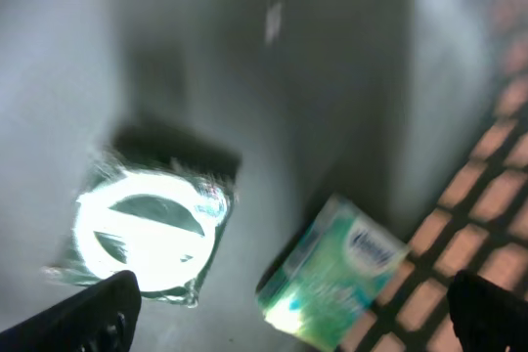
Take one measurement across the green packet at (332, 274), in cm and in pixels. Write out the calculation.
Real size ≈ 7.5 cm
Opposite edges: (288, 332), (373, 221)
Size in pixels = sqrt((373 - 288)^2 + (332 - 221)^2) = 140 px
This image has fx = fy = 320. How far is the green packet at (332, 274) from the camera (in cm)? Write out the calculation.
Depth = focal length * real size / size in pixels = 320 * 7.5 / 140 = 17.1 cm
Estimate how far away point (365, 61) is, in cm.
18.0
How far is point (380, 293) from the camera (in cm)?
18.9
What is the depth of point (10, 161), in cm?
13.9
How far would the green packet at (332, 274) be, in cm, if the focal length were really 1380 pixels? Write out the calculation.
Depth = focal length * real size / size in pixels = 1380 * 7.5 / 140 = 73.9 cm
